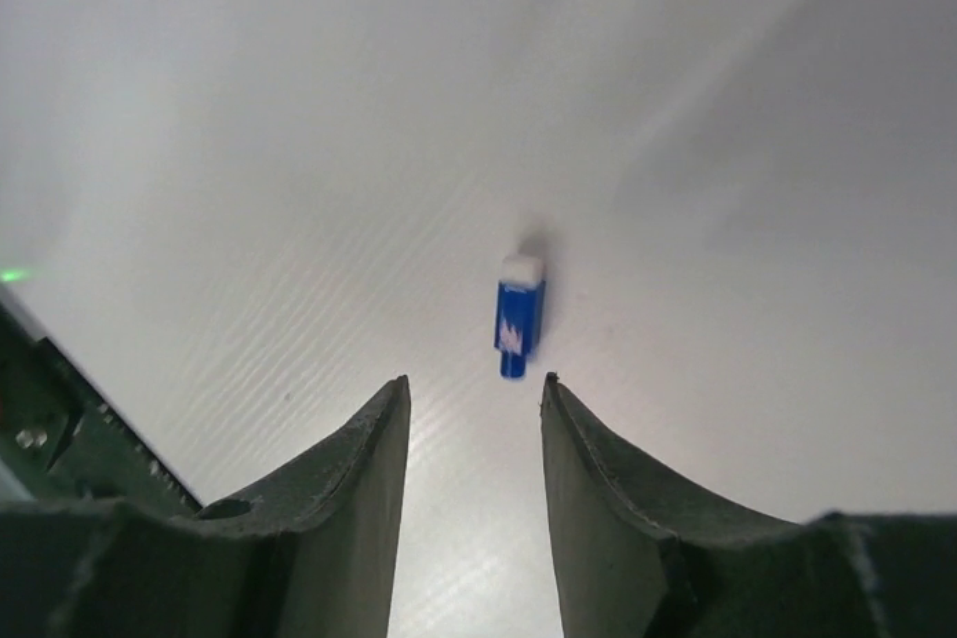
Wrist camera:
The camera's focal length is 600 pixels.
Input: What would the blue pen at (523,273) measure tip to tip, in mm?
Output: ~42 millimetres
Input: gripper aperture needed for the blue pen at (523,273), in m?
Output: ~0.014 metres
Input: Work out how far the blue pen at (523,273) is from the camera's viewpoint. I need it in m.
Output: ~0.188 metres
